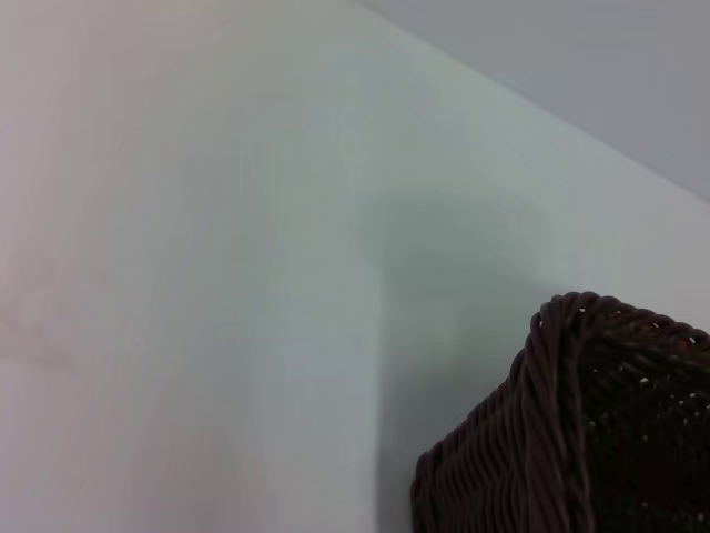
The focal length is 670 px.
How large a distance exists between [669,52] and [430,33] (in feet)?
0.48

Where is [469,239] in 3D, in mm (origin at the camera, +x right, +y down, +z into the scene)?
(73, -18, 406)

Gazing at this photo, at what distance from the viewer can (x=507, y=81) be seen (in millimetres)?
458

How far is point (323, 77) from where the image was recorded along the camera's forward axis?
0.40 metres

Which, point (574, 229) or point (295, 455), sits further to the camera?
point (574, 229)

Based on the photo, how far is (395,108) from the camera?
418 mm

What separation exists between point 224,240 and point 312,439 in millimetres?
104

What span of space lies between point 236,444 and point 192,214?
0.11m

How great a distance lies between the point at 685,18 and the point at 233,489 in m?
0.36

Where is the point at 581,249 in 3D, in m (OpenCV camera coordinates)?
(0.155, -0.013, 0.451)

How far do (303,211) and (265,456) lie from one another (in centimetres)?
12.7

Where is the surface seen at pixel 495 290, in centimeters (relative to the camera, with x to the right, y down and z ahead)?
(8.7, 1.2, 39.8)

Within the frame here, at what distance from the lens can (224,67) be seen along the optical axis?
0.36 m

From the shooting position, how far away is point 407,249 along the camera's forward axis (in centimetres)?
37.9

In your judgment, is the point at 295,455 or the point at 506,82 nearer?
the point at 295,455

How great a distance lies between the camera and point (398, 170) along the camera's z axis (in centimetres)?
40.0

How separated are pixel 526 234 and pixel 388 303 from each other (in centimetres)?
12.5

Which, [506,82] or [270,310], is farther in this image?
[506,82]

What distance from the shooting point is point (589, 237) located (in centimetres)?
46.0

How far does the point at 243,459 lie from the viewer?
0.971 feet

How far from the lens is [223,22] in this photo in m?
0.37
